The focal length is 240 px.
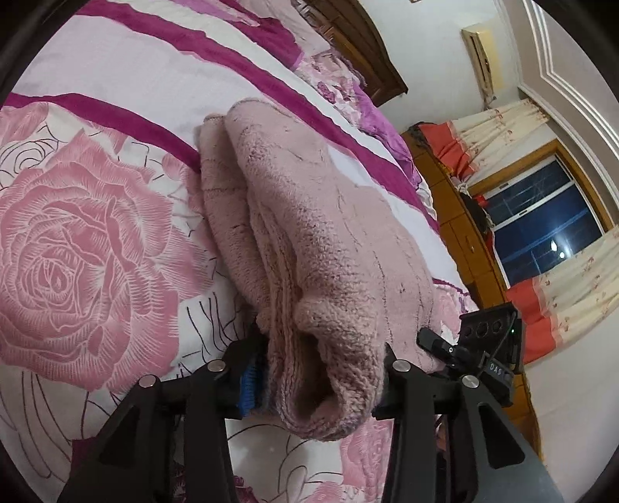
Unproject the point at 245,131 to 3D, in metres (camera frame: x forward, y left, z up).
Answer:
(0.115, 0.035, 0.071)

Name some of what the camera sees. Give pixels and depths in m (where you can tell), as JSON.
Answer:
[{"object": "folded pink knit sweater", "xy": [310, 240], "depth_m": 0.086}, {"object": "bedspread", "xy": [77, 248]}]

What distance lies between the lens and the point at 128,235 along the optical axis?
0.256ft

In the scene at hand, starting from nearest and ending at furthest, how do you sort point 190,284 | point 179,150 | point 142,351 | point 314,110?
point 142,351 < point 190,284 < point 179,150 < point 314,110

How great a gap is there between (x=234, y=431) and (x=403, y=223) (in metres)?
0.49

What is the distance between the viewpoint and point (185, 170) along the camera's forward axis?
4.76 inches

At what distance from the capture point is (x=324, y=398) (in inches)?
3.20

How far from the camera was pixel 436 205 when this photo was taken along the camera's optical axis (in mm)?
1785

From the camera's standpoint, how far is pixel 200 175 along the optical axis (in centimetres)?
13.0

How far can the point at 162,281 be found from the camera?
8.4 cm

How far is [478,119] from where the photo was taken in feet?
5.65

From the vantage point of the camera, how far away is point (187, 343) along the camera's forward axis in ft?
0.27

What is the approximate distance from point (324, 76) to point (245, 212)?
3.081 feet

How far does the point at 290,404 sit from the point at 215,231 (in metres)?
0.09

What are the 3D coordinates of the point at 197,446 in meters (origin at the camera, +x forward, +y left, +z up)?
(0.042, 0.029, -0.048)

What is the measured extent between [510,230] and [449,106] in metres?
1.42

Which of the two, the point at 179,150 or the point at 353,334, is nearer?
the point at 353,334

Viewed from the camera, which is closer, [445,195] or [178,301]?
[178,301]
